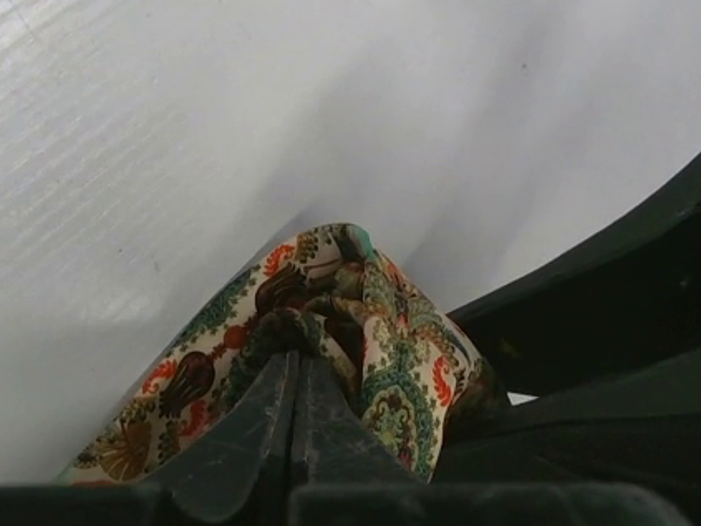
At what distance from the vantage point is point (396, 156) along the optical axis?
0.684 ft

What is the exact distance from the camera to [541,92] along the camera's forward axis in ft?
0.86

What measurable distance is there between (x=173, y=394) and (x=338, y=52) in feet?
0.35

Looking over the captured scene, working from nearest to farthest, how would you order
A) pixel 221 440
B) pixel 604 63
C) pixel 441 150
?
1. pixel 221 440
2. pixel 441 150
3. pixel 604 63

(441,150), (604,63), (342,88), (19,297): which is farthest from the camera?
(604,63)

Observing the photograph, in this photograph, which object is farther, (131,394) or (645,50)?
(645,50)

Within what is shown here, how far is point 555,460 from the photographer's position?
13.6cm

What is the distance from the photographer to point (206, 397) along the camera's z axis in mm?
149

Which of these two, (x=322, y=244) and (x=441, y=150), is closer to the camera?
(x=322, y=244)

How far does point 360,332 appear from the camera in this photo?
141mm

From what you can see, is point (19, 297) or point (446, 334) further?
point (446, 334)

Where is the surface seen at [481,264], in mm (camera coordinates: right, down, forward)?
(48, 1, 241)

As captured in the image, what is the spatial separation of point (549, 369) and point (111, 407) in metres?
0.12

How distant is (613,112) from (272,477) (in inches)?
10.90

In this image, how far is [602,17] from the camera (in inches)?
11.47

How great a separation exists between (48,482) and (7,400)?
2.1 centimetres

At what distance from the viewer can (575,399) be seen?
0.440ft

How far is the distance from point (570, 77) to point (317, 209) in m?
0.15

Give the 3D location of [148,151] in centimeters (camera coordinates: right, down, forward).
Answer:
(-4.8, -2.6, 15.2)

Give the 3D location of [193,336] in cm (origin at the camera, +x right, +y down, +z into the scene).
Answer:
(-3.8, 1.7, 15.3)

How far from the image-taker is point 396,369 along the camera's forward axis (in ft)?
0.45

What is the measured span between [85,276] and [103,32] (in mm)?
54

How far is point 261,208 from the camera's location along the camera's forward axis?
0.17 metres
